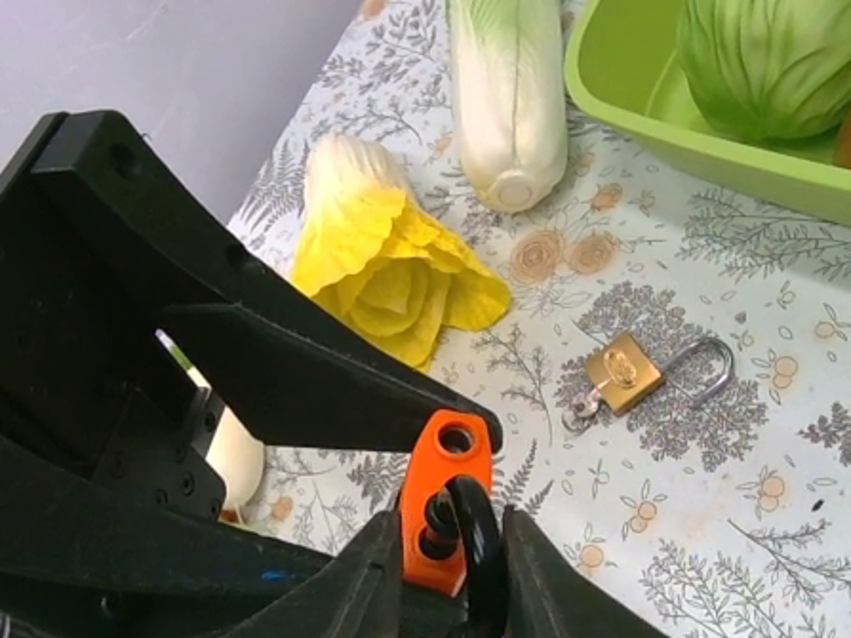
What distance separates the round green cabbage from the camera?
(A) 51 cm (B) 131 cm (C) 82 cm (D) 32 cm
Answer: D
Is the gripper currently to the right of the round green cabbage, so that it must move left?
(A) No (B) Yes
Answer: A
